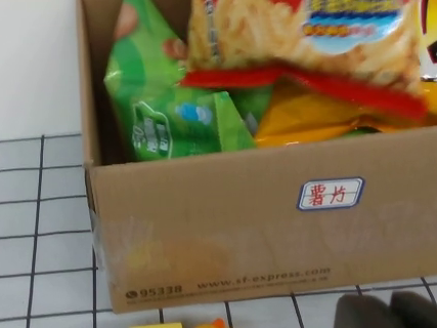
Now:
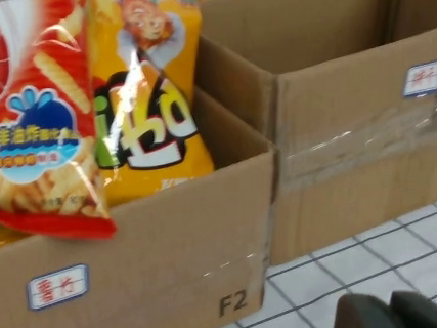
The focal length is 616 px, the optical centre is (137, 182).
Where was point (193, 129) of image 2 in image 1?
out of view
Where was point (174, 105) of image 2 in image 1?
out of view
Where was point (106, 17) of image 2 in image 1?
out of view
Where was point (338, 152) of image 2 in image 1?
out of view
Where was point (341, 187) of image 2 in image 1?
out of view
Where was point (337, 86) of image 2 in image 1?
out of view
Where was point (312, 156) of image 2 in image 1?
out of view
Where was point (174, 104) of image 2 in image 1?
out of view
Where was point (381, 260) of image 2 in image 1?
out of view
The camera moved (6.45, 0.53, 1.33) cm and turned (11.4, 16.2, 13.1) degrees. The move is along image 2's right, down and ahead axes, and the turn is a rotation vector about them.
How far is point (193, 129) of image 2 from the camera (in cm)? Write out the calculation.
Same point in image 1: out of view, so can't triangulate
Estimated depth ≈ 43.4 cm
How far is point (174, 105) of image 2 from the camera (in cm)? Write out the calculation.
Same point in image 1: out of view, so can't triangulate
Estimated depth ≈ 42.9 cm
